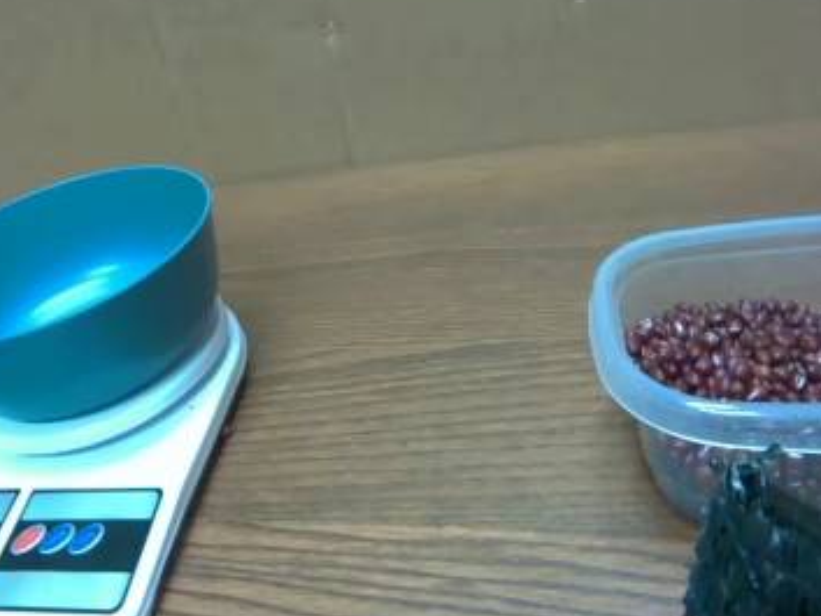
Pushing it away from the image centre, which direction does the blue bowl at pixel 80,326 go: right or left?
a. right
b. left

b. left

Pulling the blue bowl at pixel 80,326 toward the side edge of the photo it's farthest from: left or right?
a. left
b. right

b. right

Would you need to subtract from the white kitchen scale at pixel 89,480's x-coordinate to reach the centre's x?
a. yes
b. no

b. no

